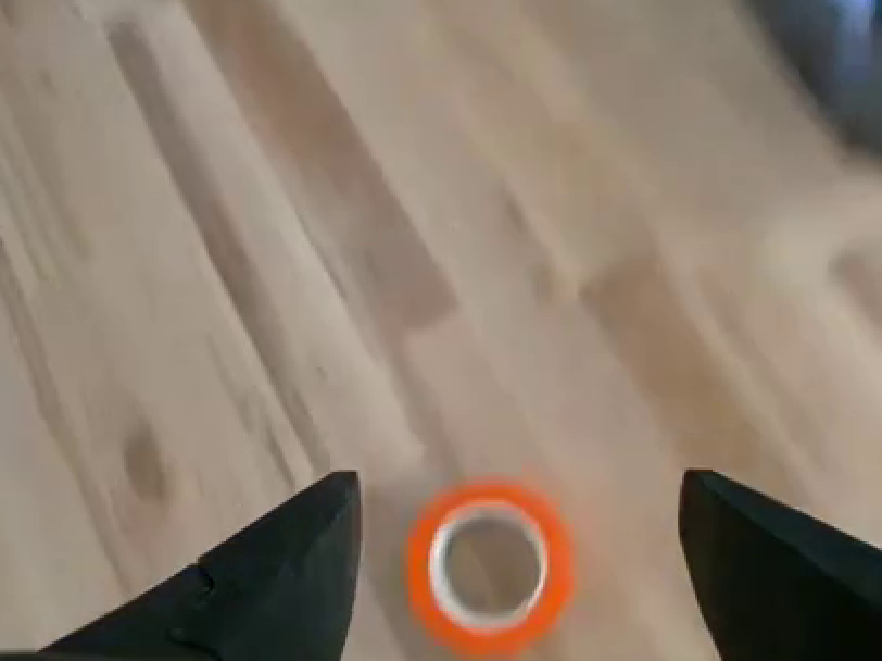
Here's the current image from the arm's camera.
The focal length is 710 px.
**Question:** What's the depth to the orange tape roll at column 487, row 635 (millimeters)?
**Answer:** The orange tape roll at column 487, row 635 sits about 247 mm away.

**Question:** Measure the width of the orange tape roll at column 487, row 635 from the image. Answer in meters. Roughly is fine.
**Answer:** About 0.06 m.

